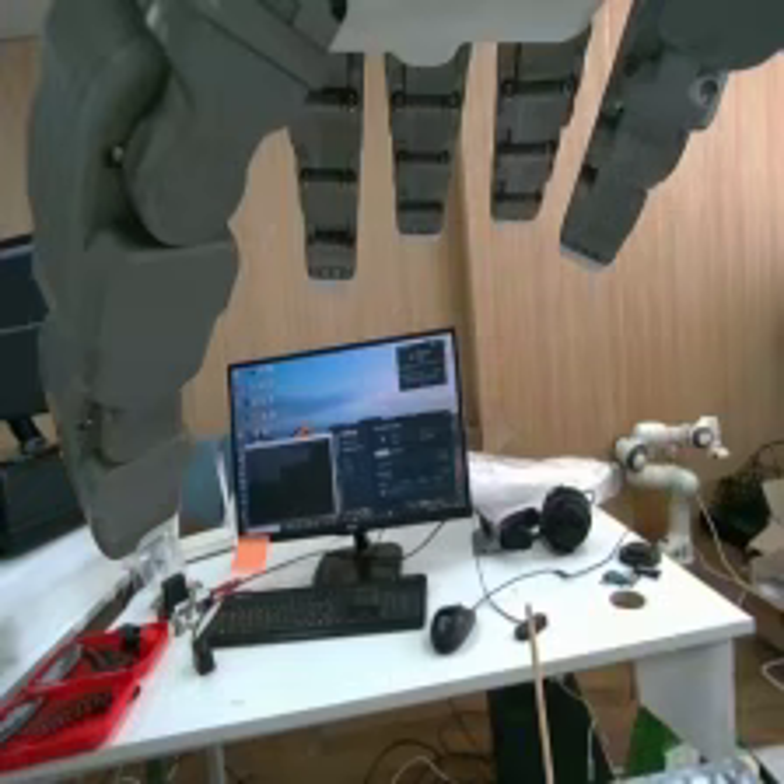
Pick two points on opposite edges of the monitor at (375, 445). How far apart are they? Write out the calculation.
True size ≈ 52.8 cm
Edges: (236, 458), (462, 437)
Size in pixels = √((462 − 236)² + (458 − 437)²) = 227 px
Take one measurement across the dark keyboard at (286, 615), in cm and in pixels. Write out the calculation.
True size ≈ 43.5 cm
Edges: (210, 623), (426, 601)
Size in pixels = √((426 − 210)² + (623 − 601)²) = 217 px
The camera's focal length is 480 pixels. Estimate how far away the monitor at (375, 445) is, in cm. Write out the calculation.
Depth = focal length × true size ÷ size in pixels = 480 × 52.8 ÷ 227 = 111.6 cm
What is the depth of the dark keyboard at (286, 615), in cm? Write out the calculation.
Depth = focal length × true size ÷ size in pixels = 480 × 43.5 ÷ 217 = 96.2 cm
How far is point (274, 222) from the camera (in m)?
2.834
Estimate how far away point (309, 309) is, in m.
2.862
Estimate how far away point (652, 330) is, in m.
2.766
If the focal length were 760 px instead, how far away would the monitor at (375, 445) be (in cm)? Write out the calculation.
Depth = focal length × true size ÷ size in pixels = 760 × 52.8 ÷ 227 = 176.8 cm
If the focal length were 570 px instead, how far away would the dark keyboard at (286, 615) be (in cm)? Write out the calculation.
Depth = focal length × true size ÷ size in pixels = 570 × 43.5 ÷ 217 = 114.3 cm
